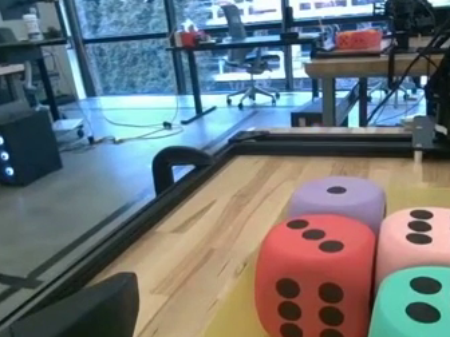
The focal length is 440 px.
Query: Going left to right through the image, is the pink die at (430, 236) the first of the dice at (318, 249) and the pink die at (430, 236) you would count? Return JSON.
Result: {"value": "no"}
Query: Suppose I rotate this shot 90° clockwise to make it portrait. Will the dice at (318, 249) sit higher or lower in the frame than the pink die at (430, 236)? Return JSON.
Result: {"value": "higher"}
